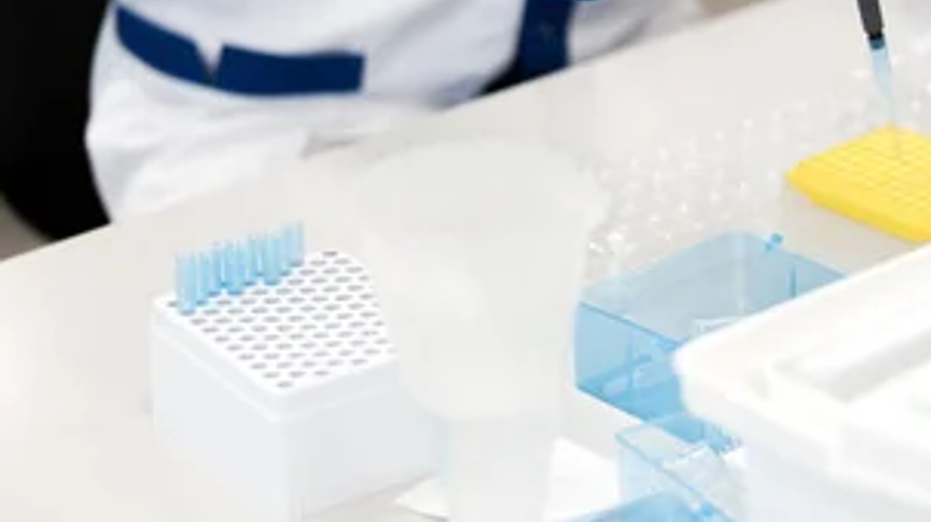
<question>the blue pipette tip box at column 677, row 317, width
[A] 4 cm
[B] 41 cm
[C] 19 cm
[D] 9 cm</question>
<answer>D</answer>
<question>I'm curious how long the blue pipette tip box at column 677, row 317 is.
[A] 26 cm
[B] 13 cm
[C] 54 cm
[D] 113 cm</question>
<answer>B</answer>
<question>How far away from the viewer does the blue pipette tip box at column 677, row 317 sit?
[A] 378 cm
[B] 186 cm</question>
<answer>B</answer>
